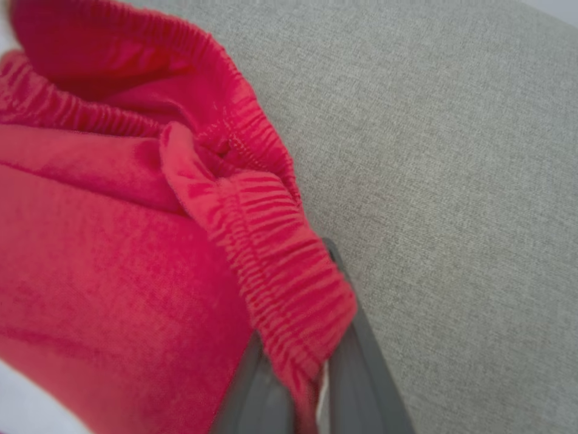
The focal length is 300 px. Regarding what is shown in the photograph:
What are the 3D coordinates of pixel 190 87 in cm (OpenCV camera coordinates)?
(-4.0, -5.2, 12.4)

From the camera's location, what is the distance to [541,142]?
0.440 ft

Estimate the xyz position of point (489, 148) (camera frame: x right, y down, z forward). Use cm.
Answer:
(9.7, -3.3, 13.3)

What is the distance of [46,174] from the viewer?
0.316 ft

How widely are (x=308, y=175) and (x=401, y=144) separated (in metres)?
0.046

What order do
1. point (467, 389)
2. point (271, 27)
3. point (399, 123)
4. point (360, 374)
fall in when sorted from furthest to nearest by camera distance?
point (271, 27), point (399, 123), point (467, 389), point (360, 374)

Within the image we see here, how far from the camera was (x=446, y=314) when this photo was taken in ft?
0.367

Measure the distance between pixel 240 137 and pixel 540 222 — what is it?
136 mm

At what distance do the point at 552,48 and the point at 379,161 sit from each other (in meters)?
0.145

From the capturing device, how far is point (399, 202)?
0.412ft

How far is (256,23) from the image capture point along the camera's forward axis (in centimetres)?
16.0

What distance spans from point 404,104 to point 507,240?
80mm

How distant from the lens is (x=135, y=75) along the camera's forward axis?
0.120 metres

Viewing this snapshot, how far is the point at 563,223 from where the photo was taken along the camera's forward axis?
0.396 ft

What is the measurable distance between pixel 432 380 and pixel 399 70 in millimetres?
144

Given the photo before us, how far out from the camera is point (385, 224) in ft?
0.404

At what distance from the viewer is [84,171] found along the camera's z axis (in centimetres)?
9.5

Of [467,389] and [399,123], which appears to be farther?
[399,123]

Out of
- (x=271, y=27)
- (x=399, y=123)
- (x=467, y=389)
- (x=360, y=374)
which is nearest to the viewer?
(x=360, y=374)

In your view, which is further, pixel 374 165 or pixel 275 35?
pixel 275 35

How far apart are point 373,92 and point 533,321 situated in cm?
12.4

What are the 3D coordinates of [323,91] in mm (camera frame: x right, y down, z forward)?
(17, -62, 145)

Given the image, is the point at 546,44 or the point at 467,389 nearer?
the point at 467,389
